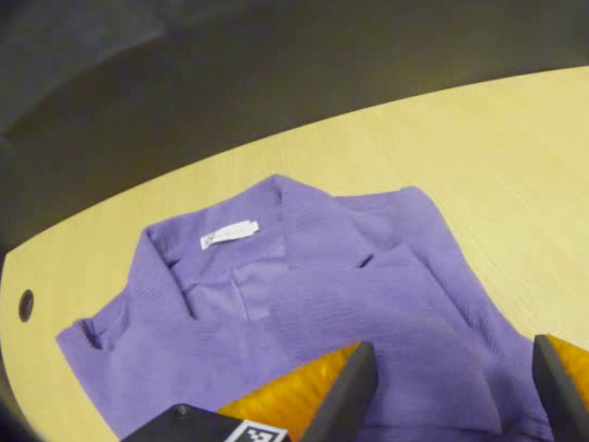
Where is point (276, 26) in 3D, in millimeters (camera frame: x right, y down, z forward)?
(-44, -238, 343)

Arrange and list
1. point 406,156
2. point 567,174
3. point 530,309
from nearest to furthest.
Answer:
1. point 530,309
2. point 567,174
3. point 406,156

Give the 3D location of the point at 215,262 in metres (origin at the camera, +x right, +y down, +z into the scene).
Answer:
(-0.074, 0.041, 0.311)

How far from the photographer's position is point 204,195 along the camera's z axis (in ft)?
1.264

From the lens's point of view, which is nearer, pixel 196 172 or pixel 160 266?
pixel 160 266

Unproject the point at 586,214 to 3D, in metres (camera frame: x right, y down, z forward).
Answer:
(0.240, -0.003, 0.216)

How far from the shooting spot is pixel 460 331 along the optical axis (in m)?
0.192

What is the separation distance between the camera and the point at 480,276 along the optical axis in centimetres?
21.8

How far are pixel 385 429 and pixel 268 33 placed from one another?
0.412 m

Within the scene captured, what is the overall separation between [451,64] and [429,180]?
0.228 metres

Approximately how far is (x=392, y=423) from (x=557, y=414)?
89 mm

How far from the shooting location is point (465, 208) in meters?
0.265

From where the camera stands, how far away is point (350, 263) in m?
0.256

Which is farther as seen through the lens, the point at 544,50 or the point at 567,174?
the point at 544,50

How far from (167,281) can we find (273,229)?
0.112 meters

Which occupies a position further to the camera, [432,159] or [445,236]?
[432,159]

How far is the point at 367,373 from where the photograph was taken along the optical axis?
13.9 centimetres

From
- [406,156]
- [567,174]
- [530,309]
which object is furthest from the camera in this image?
[406,156]

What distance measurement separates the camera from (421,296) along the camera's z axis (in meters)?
0.211

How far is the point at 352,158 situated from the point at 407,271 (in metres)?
0.173

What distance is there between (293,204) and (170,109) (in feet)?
0.750

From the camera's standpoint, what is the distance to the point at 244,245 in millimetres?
315

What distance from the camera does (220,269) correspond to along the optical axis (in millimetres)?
305
